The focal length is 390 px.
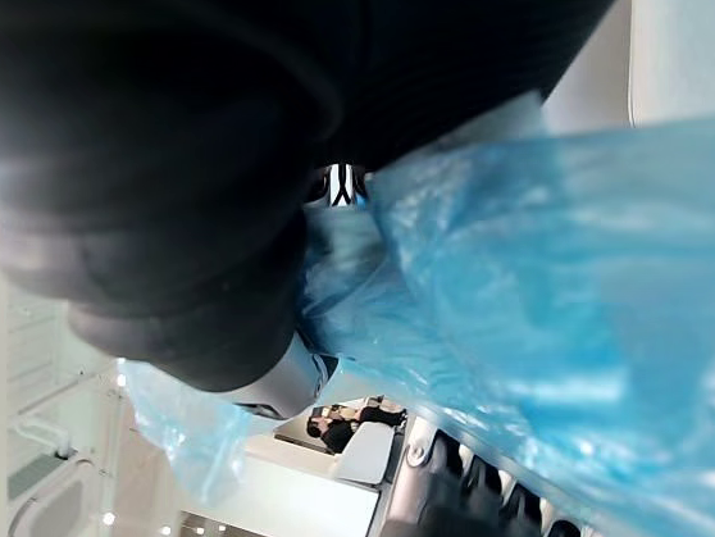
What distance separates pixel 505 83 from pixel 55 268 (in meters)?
0.074

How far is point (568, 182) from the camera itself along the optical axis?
7.8 centimetres

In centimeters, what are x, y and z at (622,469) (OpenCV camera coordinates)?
(5.3, 4.0, 7.7)

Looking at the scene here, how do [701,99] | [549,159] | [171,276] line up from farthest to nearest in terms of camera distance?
[701,99]
[549,159]
[171,276]

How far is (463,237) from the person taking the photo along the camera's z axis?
3.17 inches

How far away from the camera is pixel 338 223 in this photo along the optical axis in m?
0.088

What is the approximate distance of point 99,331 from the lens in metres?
0.065

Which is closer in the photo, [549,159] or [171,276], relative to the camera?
[171,276]

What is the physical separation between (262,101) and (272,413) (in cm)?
8.2

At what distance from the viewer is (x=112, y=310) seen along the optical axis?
0.199 ft

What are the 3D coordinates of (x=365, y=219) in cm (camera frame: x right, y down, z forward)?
(0.2, -1.1, 9.0)

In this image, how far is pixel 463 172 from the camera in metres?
0.078

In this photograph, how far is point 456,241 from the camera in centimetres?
8.1

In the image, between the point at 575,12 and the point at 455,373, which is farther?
the point at 455,373

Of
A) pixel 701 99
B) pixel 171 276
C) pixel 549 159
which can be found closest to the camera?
pixel 171 276

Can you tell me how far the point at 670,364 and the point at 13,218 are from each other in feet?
0.353

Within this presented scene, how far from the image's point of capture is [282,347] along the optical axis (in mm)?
87

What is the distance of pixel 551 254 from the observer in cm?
7.8

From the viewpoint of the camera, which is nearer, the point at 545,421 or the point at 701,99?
the point at 545,421

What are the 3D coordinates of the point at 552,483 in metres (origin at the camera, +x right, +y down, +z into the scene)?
(0.044, 0.048, 0.085)

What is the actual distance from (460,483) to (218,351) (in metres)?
0.153

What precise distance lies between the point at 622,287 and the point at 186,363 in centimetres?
8.6

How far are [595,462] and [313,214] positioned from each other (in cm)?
8.0
